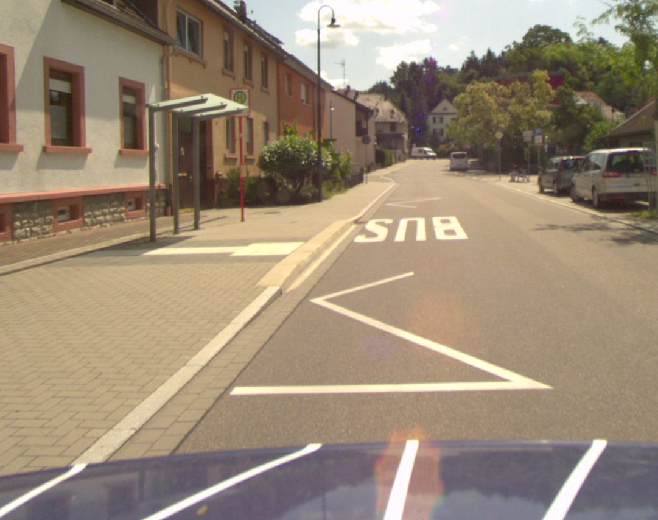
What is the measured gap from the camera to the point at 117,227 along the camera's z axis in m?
14.1

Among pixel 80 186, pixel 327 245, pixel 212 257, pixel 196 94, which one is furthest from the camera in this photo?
pixel 196 94

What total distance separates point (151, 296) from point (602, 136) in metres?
40.7

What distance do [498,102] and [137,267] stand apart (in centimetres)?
5545

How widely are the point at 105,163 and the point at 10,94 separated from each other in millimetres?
3038

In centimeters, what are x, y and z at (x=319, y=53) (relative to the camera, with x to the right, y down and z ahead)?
(-28, -728, 1898)

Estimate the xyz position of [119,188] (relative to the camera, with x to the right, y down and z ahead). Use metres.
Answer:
(-4.87, -1.80, 14.09)

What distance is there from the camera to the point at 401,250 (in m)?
10.2

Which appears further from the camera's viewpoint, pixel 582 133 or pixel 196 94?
pixel 582 133

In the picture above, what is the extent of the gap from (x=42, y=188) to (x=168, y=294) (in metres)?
5.95

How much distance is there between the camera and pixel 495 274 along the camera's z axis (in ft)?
26.5

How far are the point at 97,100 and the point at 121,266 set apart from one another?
223 inches

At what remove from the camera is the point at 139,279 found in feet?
26.3

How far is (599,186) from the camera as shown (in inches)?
562

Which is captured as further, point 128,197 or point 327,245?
point 128,197

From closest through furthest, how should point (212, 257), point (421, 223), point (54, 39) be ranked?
point (212, 257), point (54, 39), point (421, 223)

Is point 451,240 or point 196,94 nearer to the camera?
point 451,240

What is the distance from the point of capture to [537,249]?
9.94 metres

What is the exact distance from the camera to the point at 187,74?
17.2 m

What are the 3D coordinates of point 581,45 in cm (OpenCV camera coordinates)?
(631, -525, 1239)

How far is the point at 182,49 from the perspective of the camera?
1741 cm

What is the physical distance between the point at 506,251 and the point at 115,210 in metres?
9.19

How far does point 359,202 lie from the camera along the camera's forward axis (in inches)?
812
